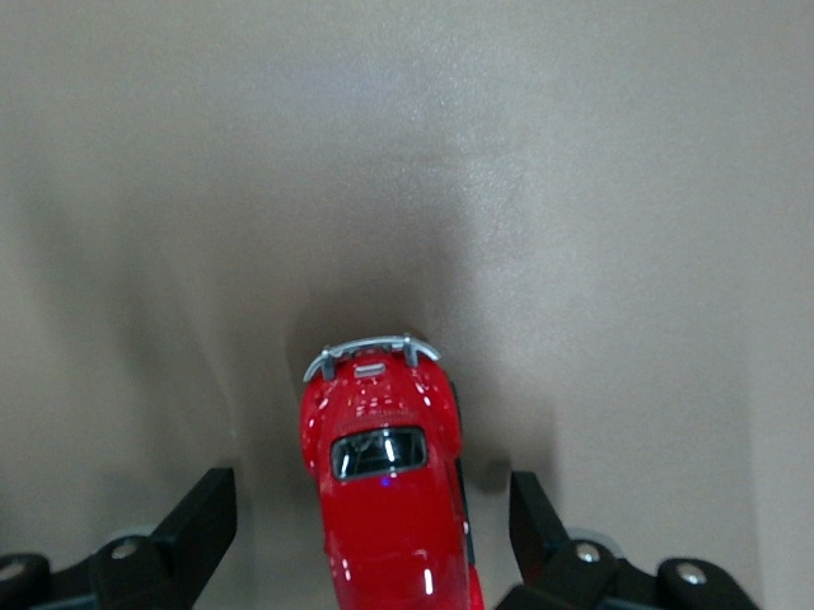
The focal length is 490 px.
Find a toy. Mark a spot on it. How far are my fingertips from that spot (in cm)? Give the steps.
Where the fingertips would meet: pixel (377, 486), depth ≈ 16.4 cm
Toy: pixel (379, 420), depth ≈ 12.0 cm
Ahead = object depth − fingertip depth = 12.0 − 16.4 = -4.4 cm
Right of the fingertips ≈ 0.3 cm
Down from the fingertips ≈ -3.2 cm
Distance = √(ahead² + right² + down²) = √((-4.4)² + 0.3² + (-3.2)²) = 5.4 cm
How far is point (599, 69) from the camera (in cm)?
14.3
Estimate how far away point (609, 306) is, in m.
0.155
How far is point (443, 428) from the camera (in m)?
0.128
